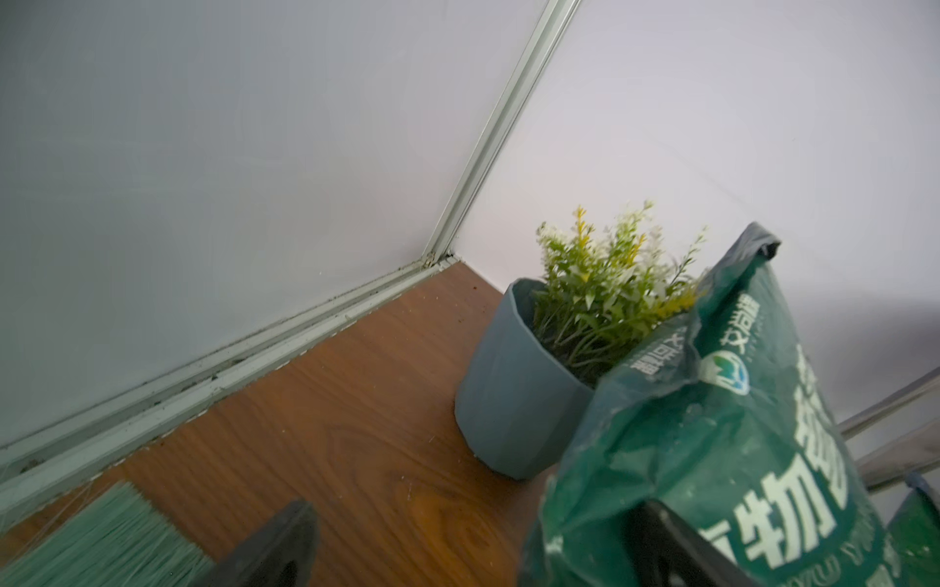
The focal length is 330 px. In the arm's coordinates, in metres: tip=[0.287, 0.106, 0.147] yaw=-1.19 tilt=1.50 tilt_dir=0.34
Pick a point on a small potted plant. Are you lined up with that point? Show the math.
Small potted plant: pixel (569, 323)
Going straight down, the gripper lands: below the picture
Error right in the picture ≈ 0.079 m
Error up in the picture ≈ 0.138 m
Picture right, in the arm's axes = (cos(yaw), sin(yaw)) = (cos(-1.19), sin(-1.19)) = (0.372, -0.928)
Picture up, in the arm's axes = (-sin(yaw), cos(yaw)) = (0.928, 0.372)
Move = error right * picture right + error up * picture up = 0.079 * (0.372, -0.928) + 0.138 * (0.928, 0.372) = (0.157, -0.022) m
New position = tip + move = (0.287, 0.106) + (0.157, -0.022) = (0.444, 0.084) m
Distance to move = sqrt(0.157^2 + (-0.022)^2) = 0.159 m
Lined up (within 0.02 m)? 0.159 >= 0.02, so no
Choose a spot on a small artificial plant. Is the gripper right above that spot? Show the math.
Small artificial plant: pixel (615, 290)
Going straight down, the gripper lands: below the picture
Error right in the picture ≈ 0.082 m
Error up in the picture ≈ 0.128 m
Picture right, in the arm's axes = (cos(yaw), sin(yaw)) = (cos(-1.19), sin(-1.19)) = (0.372, -0.928)
Picture up, in the arm's axes = (-sin(yaw), cos(yaw)) = (0.928, 0.372)
Move = error right * picture right + error up * picture up = 0.082 * (0.372, -0.928) + 0.128 * (0.928, 0.372) = (0.149, -0.028) m
New position = tip + move = (0.287, 0.106) + (0.149, -0.028) = (0.436, 0.078) m
Distance to move = sqrt(0.149^2 + (-0.028)^2) = 0.152 m
Lined up (within 0.02 m)? 0.152 >= 0.02, so no
